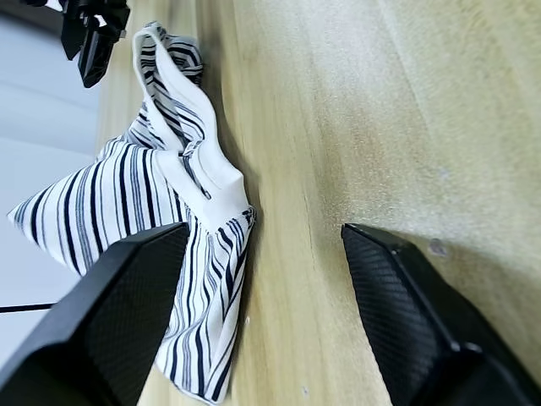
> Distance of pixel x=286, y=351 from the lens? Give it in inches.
5.2 in.
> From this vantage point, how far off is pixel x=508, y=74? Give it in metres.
0.072 m.
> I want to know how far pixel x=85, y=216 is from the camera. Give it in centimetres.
22.8 cm.
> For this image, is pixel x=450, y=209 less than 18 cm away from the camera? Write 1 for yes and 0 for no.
1
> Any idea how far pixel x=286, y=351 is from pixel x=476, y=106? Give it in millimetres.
128 mm.
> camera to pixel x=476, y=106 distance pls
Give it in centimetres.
7.7 cm.
